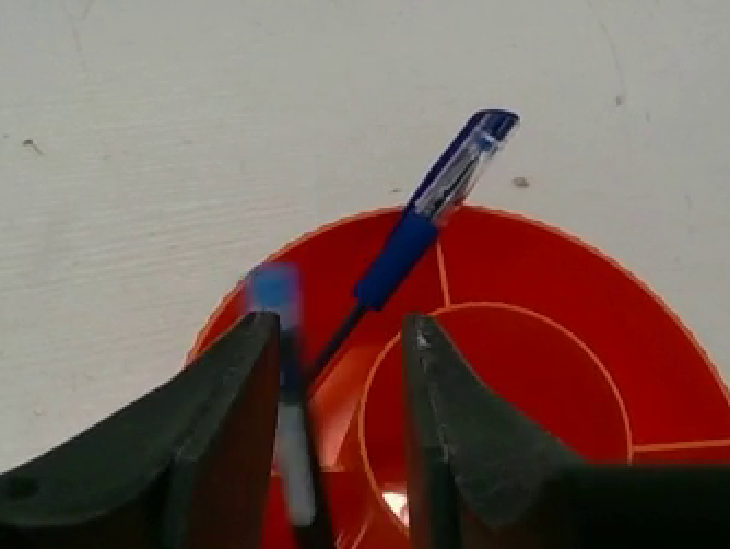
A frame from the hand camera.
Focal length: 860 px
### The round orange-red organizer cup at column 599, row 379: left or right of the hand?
Right.

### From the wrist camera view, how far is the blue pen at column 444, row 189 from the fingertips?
9.2 centimetres.

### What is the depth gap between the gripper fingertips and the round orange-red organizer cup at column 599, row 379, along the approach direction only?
2.0 centimetres.

